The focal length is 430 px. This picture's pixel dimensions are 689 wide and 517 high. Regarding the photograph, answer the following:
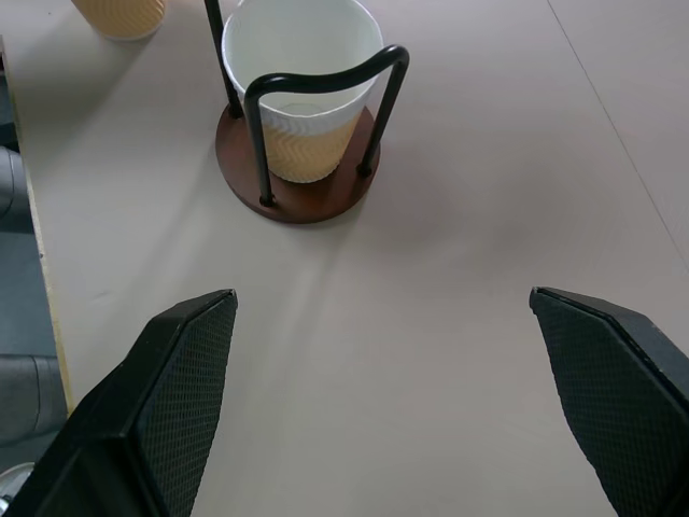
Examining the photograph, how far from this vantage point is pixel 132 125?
0.894ft

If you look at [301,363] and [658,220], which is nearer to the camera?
[301,363]

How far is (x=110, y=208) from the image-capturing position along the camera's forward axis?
255 millimetres

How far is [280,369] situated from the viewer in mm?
236

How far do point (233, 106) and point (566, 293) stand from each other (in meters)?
0.22

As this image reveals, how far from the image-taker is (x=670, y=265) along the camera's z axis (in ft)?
0.97

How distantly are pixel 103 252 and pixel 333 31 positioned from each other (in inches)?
7.07

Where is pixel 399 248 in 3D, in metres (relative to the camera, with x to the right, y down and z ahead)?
(0.038, -0.006, 0.268)

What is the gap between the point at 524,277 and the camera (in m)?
0.27

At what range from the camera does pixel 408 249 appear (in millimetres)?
269

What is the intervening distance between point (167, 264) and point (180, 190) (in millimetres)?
48

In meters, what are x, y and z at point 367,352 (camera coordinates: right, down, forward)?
(0.016, 0.055, 0.247)

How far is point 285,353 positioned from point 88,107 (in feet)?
0.66

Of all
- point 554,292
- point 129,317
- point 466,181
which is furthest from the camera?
point 466,181

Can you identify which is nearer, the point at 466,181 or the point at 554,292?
the point at 554,292

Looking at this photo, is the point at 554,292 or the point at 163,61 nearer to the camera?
the point at 554,292

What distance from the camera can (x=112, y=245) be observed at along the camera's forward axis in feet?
0.82

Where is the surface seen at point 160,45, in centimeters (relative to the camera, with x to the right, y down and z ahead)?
(-12.3, -14.6, 29.0)

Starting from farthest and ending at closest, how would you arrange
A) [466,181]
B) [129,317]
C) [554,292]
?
[466,181] → [129,317] → [554,292]

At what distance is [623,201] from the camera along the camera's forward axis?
11.98 inches

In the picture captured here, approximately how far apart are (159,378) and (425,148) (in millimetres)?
257

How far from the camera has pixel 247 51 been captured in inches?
8.52
